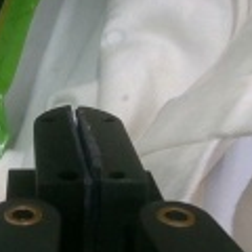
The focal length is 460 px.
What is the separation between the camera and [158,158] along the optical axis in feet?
0.391

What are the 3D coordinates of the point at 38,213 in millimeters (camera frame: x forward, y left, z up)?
(77, 15, -15)

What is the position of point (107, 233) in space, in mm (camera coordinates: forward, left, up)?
(85, 3, -20)

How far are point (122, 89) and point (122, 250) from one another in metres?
0.080

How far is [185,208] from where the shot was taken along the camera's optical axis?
0.270 ft

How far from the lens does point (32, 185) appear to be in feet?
0.299

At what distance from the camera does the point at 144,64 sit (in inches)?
6.52

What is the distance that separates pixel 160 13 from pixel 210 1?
1.8cm

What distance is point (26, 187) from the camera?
0.091 m

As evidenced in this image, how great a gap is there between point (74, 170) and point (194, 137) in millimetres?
36

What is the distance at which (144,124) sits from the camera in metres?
0.157

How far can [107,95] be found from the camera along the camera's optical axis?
15.6 cm

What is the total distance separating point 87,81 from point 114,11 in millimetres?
31

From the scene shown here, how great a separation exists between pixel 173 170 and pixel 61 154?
0.106 feet

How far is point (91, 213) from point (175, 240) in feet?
0.063

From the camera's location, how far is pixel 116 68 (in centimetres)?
16.3

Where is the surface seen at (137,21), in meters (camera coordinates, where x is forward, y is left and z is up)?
(0.177, -0.003, 0.039)

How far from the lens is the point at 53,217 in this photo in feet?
0.249
